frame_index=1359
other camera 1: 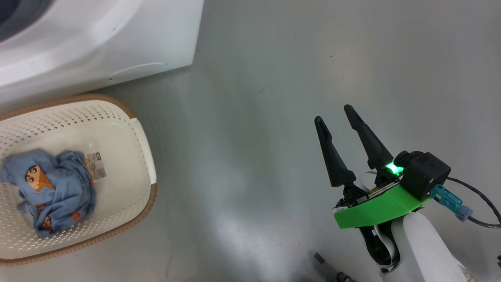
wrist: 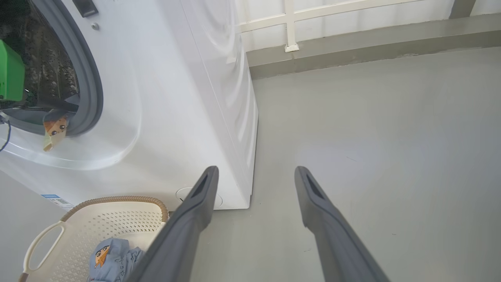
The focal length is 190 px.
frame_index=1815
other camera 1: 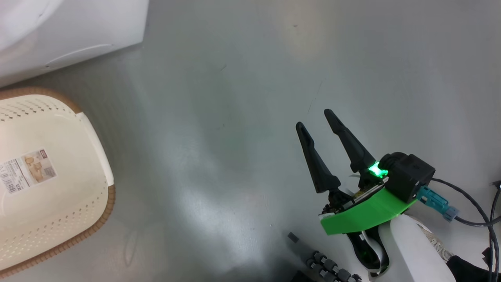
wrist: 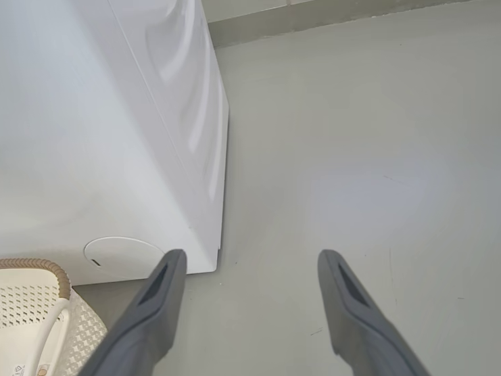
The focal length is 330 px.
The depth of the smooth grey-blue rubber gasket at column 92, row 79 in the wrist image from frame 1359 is 25.4 cm.
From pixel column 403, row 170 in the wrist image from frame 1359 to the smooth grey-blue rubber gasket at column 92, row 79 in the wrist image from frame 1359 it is 62.1 cm.
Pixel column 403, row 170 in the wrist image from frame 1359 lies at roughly 44.3 cm from the camera.
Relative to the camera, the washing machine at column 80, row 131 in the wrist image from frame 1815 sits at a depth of 26.2 cm.
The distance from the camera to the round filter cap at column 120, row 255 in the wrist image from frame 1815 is 40.7 cm.
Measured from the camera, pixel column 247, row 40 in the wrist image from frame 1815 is 89.0 cm away.
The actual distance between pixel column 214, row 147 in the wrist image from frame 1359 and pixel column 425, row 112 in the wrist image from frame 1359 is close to 63.1 cm.
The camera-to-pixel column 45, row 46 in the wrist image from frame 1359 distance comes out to 48.3 cm.
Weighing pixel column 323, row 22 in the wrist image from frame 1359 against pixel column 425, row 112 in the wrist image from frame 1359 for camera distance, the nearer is pixel column 425, row 112 in the wrist image from frame 1359.
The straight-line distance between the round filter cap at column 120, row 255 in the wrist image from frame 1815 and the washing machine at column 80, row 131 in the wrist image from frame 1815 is 19.6 cm.
